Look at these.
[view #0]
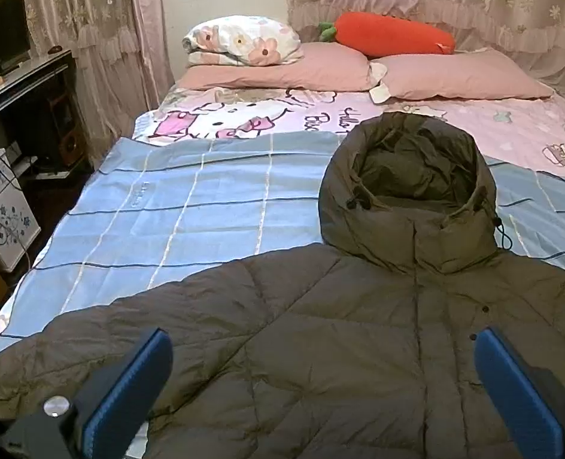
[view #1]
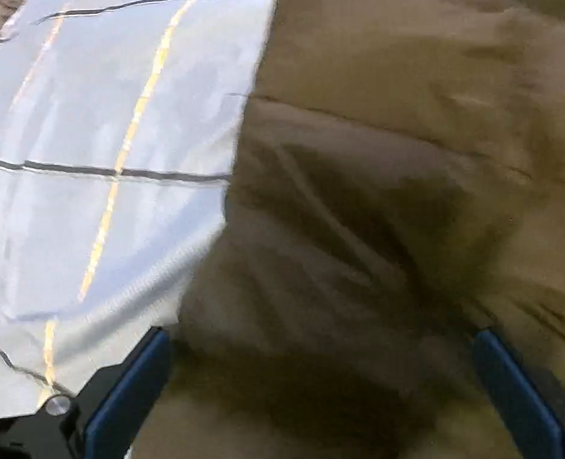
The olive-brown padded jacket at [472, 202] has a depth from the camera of 132 mm.
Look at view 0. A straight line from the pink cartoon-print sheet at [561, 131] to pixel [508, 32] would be 654 mm long.
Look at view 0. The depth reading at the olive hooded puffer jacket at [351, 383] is 388 mm.
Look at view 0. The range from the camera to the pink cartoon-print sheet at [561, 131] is 898 mm.
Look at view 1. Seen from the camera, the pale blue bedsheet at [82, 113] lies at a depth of 240 mm.
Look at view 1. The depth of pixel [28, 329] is 202 mm.
